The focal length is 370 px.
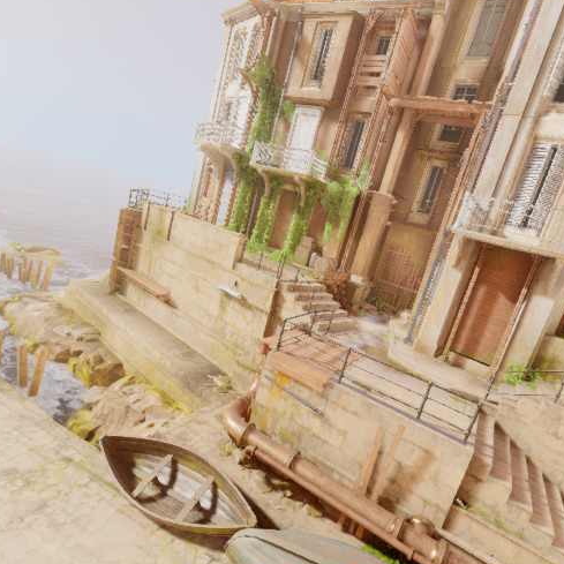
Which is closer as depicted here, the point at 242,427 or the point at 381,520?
the point at 381,520

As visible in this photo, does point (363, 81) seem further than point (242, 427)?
Yes

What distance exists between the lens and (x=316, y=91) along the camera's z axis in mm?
19344

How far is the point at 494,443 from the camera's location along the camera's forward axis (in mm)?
9261

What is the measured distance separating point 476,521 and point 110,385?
15116mm

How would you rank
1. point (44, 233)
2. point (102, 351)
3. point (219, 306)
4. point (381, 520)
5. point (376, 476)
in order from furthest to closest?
point (44, 233)
point (102, 351)
point (219, 306)
point (376, 476)
point (381, 520)

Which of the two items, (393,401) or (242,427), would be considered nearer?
(393,401)

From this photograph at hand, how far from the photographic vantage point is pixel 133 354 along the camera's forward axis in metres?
16.9

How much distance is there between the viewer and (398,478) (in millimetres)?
8448

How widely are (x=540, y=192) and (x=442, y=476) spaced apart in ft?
31.5

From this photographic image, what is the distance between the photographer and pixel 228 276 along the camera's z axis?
52.5 feet

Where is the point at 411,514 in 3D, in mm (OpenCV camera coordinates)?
(2987, 5396, 8287)

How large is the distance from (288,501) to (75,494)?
5.67m

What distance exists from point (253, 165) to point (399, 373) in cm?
1335

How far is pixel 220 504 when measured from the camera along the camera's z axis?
30.3 ft

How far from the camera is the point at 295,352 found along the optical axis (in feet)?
32.7

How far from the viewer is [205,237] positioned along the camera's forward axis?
1727 centimetres

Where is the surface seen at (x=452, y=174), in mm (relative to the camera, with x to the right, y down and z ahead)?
(8264, -5152, 18064)

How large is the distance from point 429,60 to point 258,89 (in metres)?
9.06

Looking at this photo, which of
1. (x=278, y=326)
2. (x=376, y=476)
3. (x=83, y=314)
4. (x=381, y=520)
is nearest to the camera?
(x=381, y=520)

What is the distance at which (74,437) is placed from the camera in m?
12.3

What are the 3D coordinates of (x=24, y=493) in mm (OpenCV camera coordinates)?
(-6744, 5549, 9478)

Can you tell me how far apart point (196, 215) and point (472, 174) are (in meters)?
18.2
